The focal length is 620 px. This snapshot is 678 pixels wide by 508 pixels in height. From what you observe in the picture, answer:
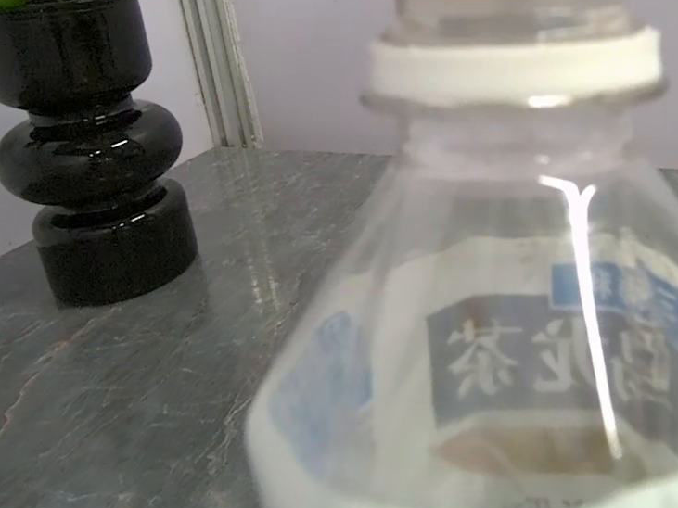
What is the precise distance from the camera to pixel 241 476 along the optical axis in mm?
313

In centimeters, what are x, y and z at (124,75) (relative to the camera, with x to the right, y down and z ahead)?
(-12.6, -10.6, 43.0)

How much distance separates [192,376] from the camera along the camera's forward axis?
385 mm

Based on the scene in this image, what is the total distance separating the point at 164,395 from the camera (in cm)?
37.8

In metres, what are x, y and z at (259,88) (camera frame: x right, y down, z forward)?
(-0.085, -0.179, 0.751)

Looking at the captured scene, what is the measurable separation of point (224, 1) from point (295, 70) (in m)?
0.099

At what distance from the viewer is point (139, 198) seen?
46.4 cm

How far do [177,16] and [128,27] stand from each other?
310 millimetres

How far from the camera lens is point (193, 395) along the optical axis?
372 millimetres

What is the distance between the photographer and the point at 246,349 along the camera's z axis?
39.6cm

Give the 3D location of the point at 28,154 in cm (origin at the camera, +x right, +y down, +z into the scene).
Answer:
(-17.6, -6.1, 44.0)

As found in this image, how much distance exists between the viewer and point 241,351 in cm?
39.5

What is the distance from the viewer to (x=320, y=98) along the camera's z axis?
720 millimetres

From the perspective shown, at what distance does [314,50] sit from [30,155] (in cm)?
33.3

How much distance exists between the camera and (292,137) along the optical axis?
761 millimetres
